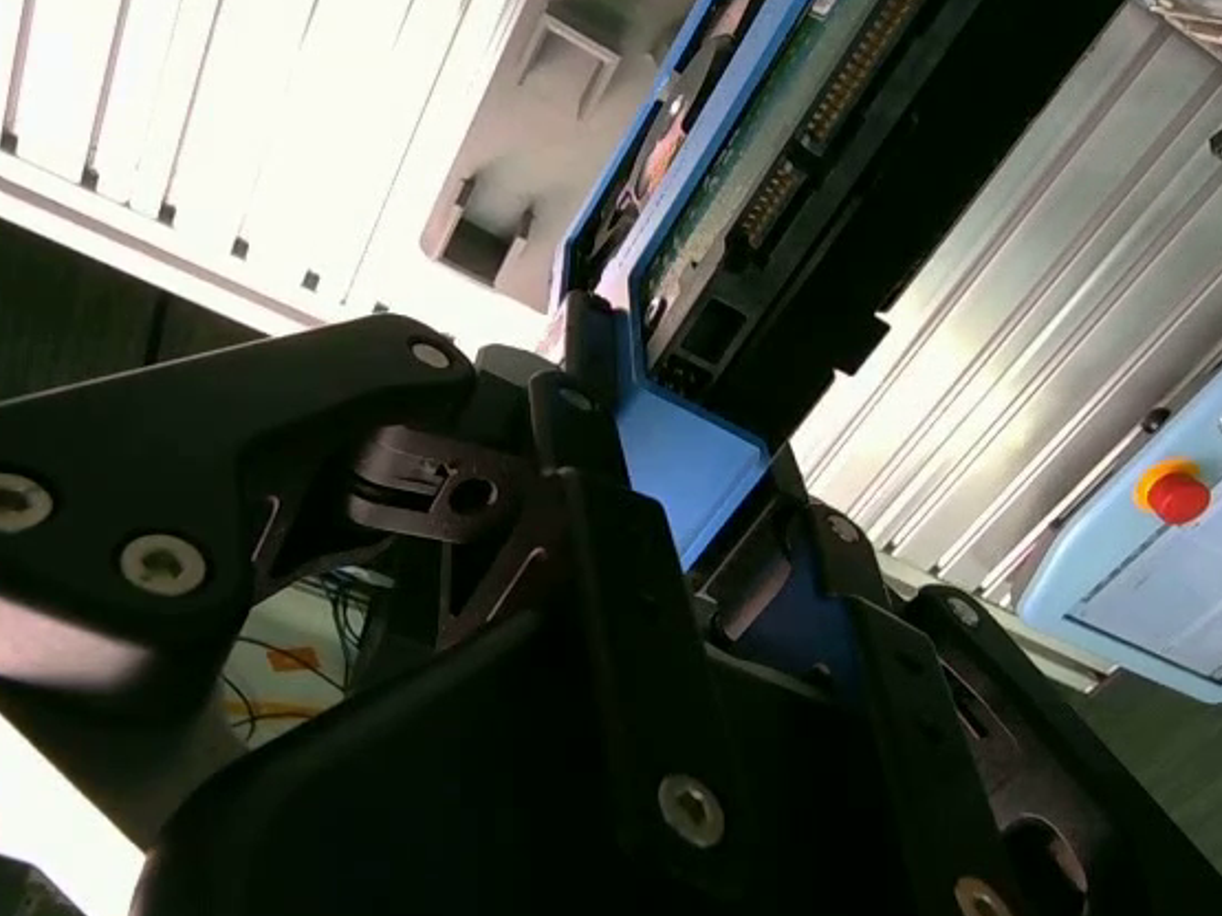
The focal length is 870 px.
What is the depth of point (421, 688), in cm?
7.4
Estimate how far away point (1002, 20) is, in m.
0.10
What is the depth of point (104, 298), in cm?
134.9
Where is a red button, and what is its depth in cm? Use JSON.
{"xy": [1181, 498], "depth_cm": 48.4}
